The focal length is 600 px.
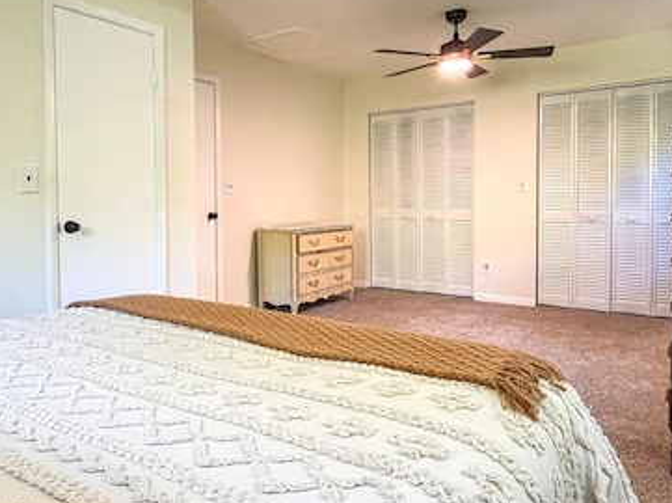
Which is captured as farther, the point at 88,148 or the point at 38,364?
the point at 88,148

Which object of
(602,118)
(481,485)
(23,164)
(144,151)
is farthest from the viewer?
(602,118)

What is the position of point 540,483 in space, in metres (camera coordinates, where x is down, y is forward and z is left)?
(0.36, 0.93, -0.31)

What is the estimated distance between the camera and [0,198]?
278 centimetres

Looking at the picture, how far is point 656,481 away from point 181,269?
272 centimetres

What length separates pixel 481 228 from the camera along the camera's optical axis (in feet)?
20.7

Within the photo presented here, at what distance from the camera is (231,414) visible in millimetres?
1005

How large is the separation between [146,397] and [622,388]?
3.14 meters

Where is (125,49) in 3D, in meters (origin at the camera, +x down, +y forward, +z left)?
(-1.13, 3.43, 1.19)

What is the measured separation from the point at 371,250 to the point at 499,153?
5.87 feet

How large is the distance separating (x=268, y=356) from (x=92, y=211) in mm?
2213

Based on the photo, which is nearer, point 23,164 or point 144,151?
point 23,164

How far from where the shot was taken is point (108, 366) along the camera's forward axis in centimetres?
130

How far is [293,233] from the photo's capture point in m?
5.46

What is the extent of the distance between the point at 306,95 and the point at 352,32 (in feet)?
4.83

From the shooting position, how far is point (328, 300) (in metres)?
6.21

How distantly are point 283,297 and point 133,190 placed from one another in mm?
2353

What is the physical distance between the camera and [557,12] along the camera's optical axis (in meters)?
4.77

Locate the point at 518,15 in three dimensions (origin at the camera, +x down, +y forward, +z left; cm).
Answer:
(-175, 482, -135)

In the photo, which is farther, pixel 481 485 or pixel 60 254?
pixel 60 254

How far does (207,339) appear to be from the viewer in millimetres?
1566

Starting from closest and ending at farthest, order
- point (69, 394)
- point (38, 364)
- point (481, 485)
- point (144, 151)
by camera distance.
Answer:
point (481, 485)
point (69, 394)
point (38, 364)
point (144, 151)

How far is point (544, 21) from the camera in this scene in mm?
4992
